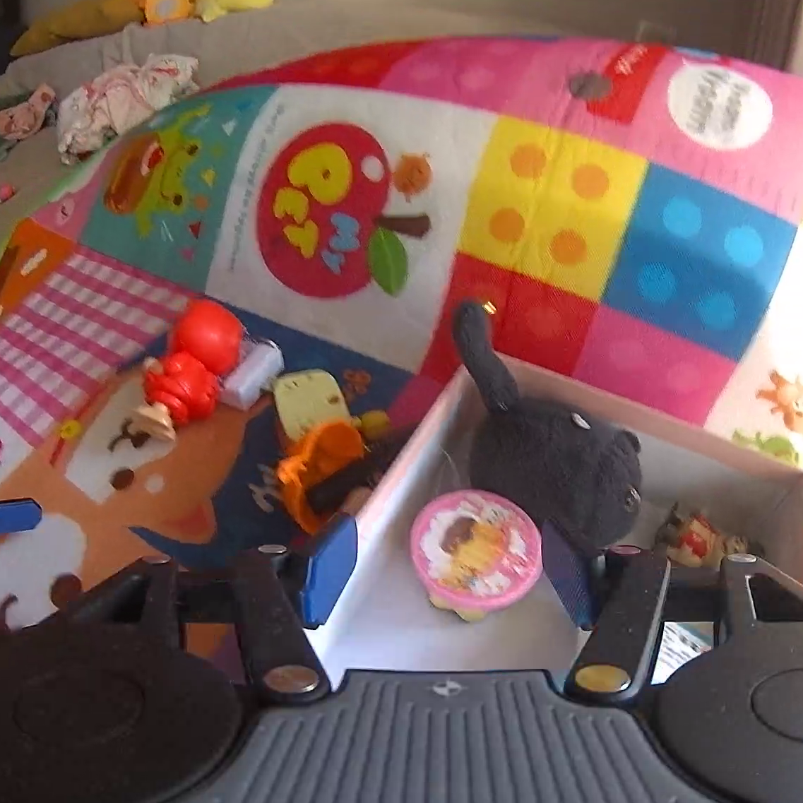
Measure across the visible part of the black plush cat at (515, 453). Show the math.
Physical span ≈ 5.5 cm
Endpoints: (485, 490), (559, 400)
Span in the image = √((559 − 485)² + (490 − 400)²) = 117 px
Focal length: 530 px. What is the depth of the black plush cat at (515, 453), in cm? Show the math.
Depth = focal length × physical span ÷ span in the image = 530 × 5.5 ÷ 117 = 24.9 cm
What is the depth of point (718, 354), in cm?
29.7
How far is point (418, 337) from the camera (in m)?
0.369
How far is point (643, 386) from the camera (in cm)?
32.8
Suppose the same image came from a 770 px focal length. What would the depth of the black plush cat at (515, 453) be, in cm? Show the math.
Depth = focal length × physical span ÷ span in the image = 770 × 5.5 ÷ 117 = 36.2 cm
